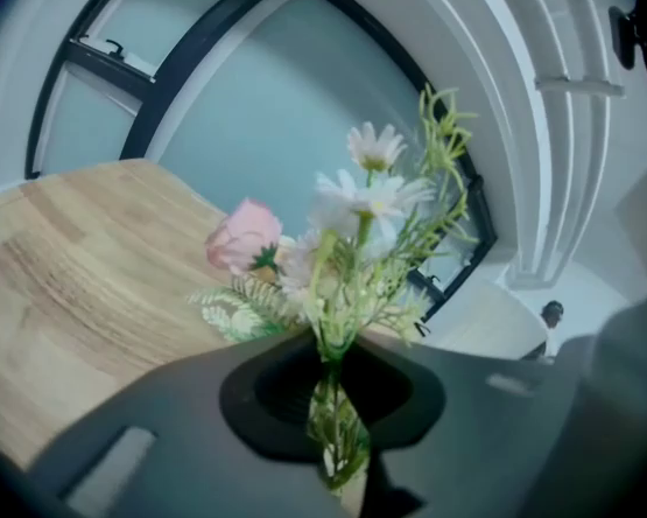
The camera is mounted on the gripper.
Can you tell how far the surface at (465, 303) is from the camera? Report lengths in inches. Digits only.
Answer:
59.5
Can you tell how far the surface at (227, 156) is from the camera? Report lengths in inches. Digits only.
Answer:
25.2
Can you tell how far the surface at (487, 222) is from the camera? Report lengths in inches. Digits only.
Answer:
48.2
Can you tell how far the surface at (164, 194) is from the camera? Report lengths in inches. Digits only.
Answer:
11.8
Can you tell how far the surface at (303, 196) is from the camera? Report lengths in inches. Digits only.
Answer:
32.6
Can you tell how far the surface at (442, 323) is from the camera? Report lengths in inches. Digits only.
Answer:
64.0
